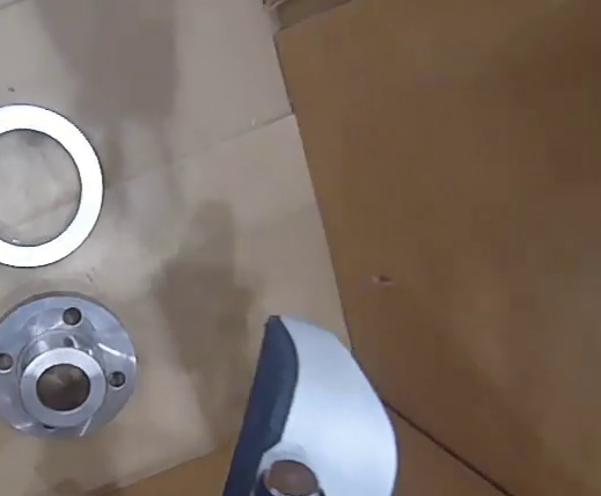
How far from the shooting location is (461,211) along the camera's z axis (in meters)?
0.148

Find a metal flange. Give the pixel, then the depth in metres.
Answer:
[59,381], 0.184 metres

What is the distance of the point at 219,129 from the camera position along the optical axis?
7.95 inches

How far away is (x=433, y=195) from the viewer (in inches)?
6.09

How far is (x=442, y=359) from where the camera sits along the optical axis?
18.2 cm

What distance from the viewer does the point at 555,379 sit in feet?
0.467

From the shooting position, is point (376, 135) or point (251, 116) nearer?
point (376, 135)

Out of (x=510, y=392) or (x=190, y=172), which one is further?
(x=190, y=172)

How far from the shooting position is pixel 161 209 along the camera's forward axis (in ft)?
0.654

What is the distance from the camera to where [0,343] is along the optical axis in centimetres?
17.5

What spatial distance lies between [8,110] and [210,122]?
0.068 m

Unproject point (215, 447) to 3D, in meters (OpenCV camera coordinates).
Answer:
(-0.033, 0.084, 0.228)

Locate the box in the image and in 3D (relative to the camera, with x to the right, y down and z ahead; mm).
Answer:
(499, 186), at (40, -12, 134)

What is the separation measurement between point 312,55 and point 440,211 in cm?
6.3

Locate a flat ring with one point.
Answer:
(24,186)

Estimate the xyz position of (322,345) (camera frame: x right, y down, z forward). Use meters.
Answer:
(0.004, 0.017, 0.101)

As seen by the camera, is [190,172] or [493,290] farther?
[190,172]

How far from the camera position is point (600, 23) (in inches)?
4.01

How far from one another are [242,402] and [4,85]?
150mm

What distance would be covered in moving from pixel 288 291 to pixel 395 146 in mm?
83
